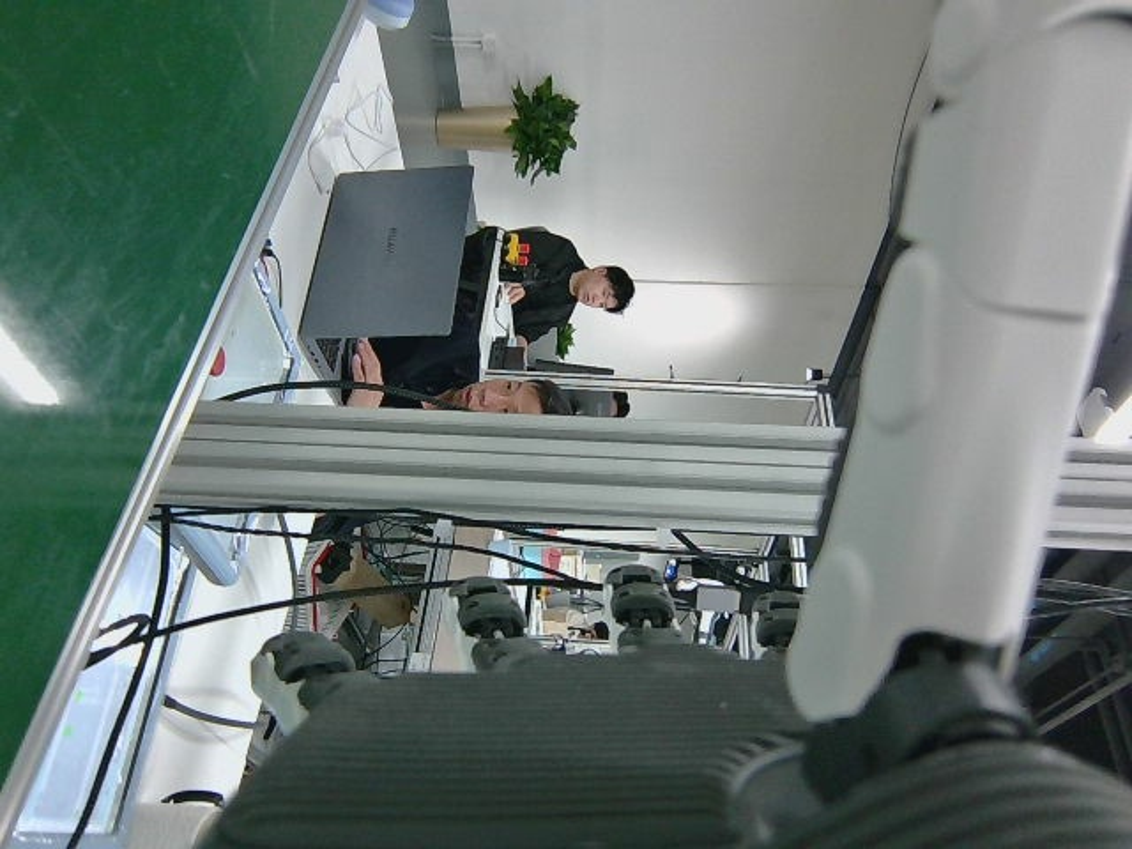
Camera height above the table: 0.173m
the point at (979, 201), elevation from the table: 0.206m
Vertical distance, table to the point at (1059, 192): 0.211m
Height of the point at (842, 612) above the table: 0.197m
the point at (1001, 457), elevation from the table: 0.207m
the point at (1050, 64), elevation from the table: 0.211m
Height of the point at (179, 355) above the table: 0.000m
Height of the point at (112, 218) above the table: 0.000m
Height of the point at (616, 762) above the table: 0.176m
